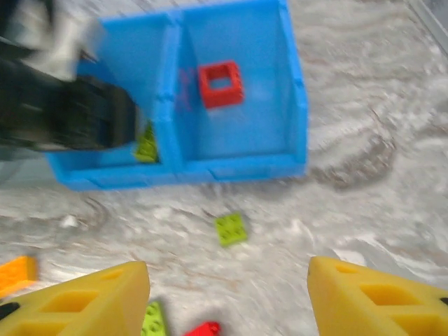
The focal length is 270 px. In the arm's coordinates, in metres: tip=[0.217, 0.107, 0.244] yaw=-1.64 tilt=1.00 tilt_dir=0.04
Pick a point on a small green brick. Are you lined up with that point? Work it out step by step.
Small green brick: pixel (231, 229)
Going straight down, the gripper lands at: (263, 312)
Gap right in the picture ≈ -0.029 m
Gap up in the picture ≈ 0.086 m
Picture right, in the arm's axes = (cos(yaw), sin(yaw)) = (cos(-1.64), sin(-1.64)) = (-0.069, -0.998)
Picture up, in the arm's axes = (-sin(yaw), cos(yaw)) = (0.998, -0.069)
Move = gap right × picture right + gap up × picture up = -0.029 × (-0.069, -0.998) + 0.086 × (0.998, -0.069) = (0.088, 0.023) m
New position = tip + move = (0.217, 0.107) + (0.088, 0.023) = (0.305, 0.130) m
Distance to move = √(0.088² + 0.023²) = 0.091 m
Lined up (within 0.02 m)? 0.091 ≥ 0.02, so no
